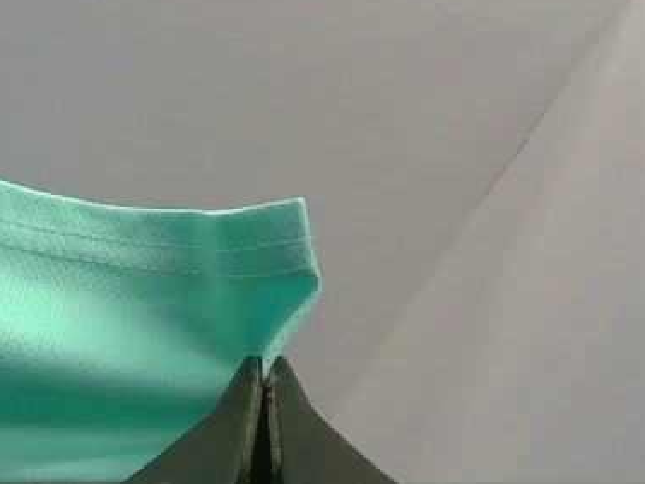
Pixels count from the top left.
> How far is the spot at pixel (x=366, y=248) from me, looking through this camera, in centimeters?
About 65.6 cm from the camera.
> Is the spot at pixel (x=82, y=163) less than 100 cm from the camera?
Yep.
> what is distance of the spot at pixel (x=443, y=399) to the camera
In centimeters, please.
57.0 cm, roughly.
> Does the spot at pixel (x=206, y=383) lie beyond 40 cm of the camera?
Nope.
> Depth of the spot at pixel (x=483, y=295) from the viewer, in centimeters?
The spot at pixel (x=483, y=295) sits about 60.1 cm away.
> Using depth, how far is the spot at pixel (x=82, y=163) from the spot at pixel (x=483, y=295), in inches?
Approximately 14.7 in.
